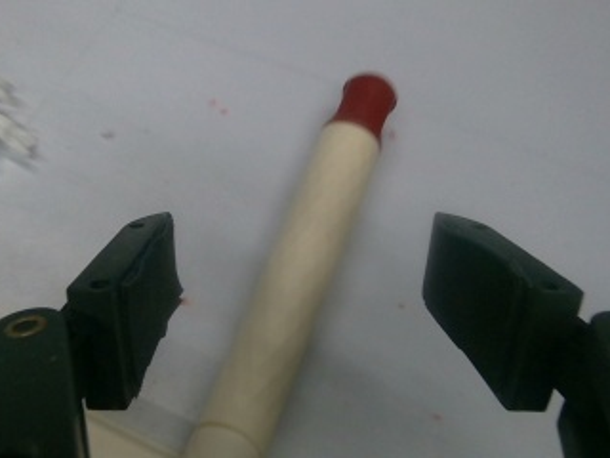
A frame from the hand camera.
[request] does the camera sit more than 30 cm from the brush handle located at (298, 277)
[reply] nope
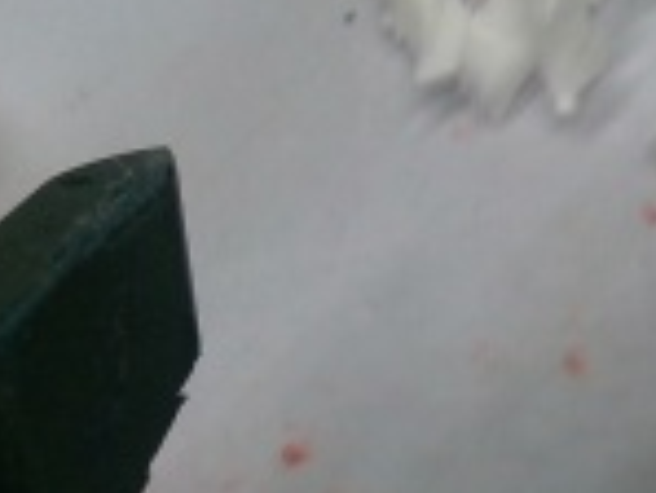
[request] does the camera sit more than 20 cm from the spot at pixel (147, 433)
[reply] nope
